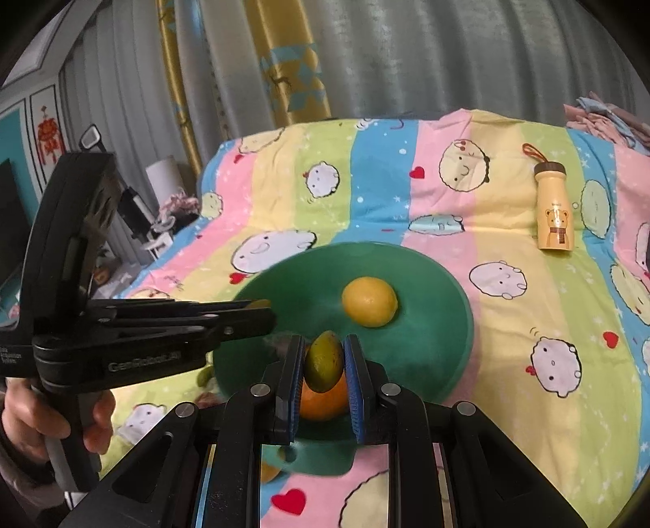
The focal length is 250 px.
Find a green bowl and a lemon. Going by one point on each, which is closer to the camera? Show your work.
Green bowl: at (423, 349), depth ~ 22.1 cm
Lemon: at (369, 299), depth ~ 24.4 cm
Compare the depths: 22.1 < 24.4
Closer to the camera: green bowl
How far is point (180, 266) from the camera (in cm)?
49.1
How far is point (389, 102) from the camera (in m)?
0.679
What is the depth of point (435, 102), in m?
0.611
